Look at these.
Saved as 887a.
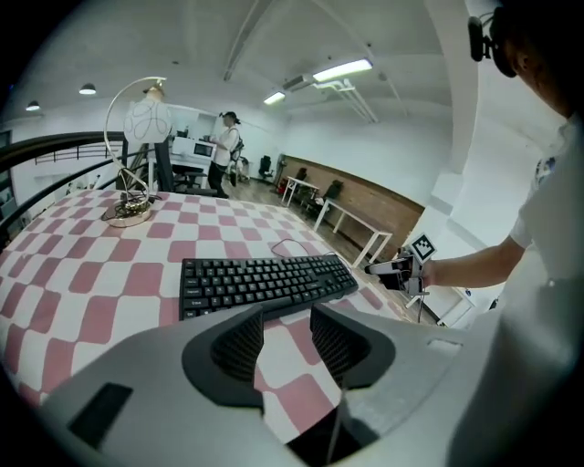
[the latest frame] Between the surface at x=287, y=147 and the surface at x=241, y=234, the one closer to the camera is the surface at x=241, y=234.
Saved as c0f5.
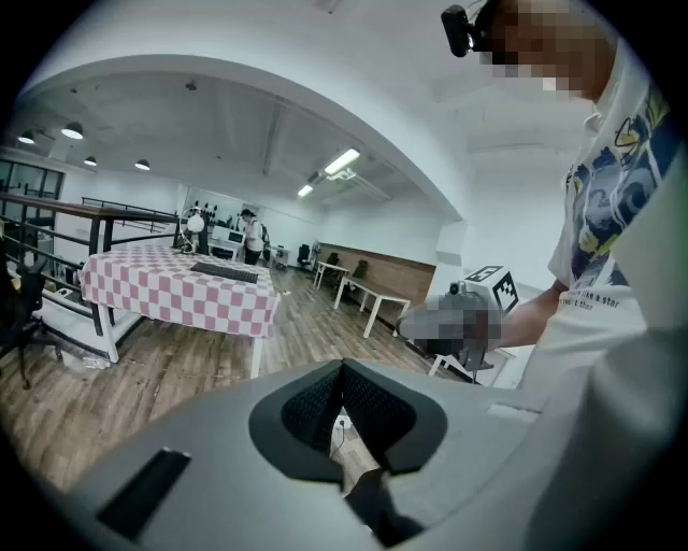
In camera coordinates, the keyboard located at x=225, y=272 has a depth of 3.1 feet.
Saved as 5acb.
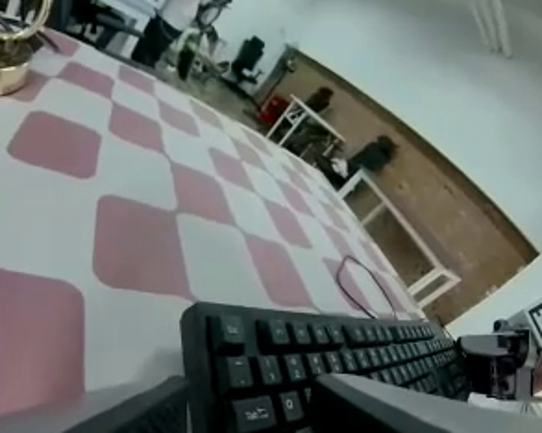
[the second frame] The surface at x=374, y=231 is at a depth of 13.3 feet.
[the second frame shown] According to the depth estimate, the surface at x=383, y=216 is 12.7 feet from the camera.
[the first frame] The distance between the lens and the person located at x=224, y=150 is 6.4 feet.
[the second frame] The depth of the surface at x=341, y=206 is 19.2 feet.
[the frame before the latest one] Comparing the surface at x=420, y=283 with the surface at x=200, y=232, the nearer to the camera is the surface at x=200, y=232.
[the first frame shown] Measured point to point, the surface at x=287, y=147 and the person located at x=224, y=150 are 12.8 feet apart.
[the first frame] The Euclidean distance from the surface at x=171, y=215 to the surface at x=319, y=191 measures 13.0 feet.
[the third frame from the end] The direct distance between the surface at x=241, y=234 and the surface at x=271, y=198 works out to 12.4 feet.
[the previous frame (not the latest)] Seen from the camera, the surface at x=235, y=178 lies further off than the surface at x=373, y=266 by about 4.3 feet.
